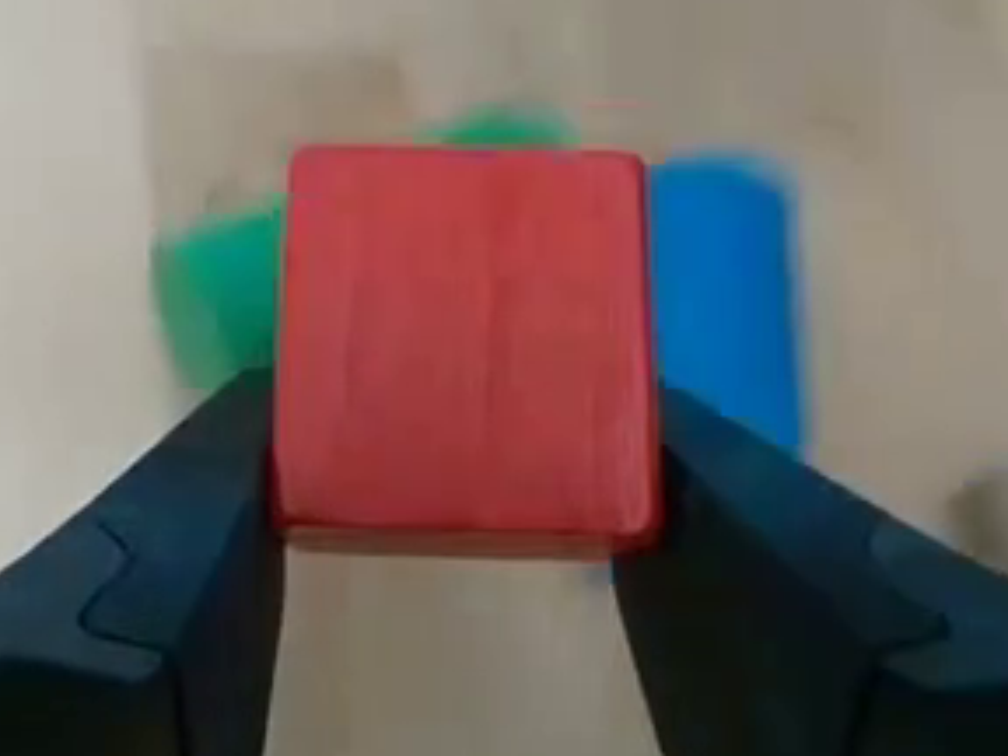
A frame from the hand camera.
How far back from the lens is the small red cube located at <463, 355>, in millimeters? 87 millimeters
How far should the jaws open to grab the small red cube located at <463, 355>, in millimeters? 28 millimeters
